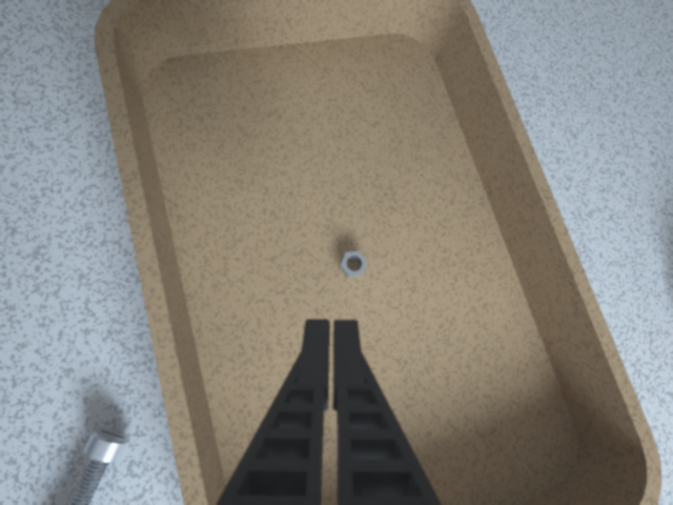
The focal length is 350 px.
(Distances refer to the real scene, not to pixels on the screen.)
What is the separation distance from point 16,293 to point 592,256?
32.3 cm

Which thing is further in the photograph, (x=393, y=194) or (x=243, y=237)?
(x=393, y=194)

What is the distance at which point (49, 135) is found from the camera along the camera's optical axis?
184 mm

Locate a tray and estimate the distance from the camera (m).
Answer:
(392, 179), 0.212 m

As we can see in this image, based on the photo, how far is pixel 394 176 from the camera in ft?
0.696

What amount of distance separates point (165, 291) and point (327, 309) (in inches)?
3.14

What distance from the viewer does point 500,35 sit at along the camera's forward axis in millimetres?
257

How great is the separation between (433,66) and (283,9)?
0.339ft

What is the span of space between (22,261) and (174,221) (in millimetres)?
71

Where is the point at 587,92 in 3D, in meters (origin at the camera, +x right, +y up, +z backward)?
(0.185, 0.118, -0.260)

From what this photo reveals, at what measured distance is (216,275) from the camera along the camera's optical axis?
0.593ft

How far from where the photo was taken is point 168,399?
131mm

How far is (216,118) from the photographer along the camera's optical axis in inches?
7.87

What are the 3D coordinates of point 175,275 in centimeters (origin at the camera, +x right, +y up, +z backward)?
(-7.6, -1.1, -16.6)

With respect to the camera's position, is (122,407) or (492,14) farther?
(492,14)

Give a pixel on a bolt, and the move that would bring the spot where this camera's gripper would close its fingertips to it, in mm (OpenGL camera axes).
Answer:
[100, 455], offset (-95, -56, -20)

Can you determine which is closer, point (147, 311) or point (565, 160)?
point (147, 311)

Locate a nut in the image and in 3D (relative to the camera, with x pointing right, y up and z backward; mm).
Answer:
[359,259], at (12, -4, -192)

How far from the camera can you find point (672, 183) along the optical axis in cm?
25.5

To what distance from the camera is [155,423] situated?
0.164 metres
